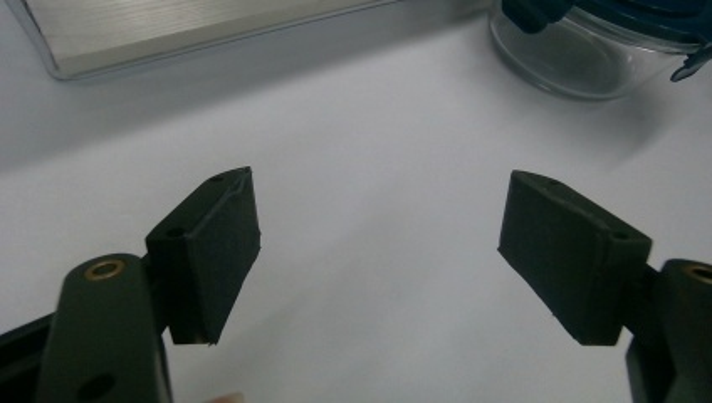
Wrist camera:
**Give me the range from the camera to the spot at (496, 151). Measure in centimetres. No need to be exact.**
22 centimetres

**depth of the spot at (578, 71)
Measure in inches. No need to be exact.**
11 inches

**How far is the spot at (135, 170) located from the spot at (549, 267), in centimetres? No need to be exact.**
17 centimetres

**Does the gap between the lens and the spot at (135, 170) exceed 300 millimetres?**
no

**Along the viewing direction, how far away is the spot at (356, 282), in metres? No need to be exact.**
0.16 metres

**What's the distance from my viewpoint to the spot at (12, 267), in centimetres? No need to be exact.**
14 centimetres

